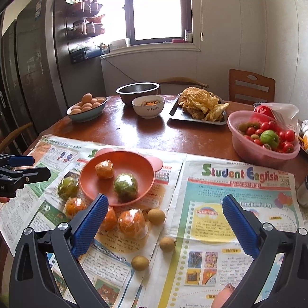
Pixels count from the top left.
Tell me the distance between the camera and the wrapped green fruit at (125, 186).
Close to 22.7cm.
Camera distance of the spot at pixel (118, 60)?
Close to 112.1cm.
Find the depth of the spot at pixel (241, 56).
I'd estimate 88.0cm.
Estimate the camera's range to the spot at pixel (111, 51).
About 106.8cm.
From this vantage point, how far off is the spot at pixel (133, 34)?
Somewhere near 101.5cm.
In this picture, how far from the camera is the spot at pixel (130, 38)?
The depth is 104.0cm.
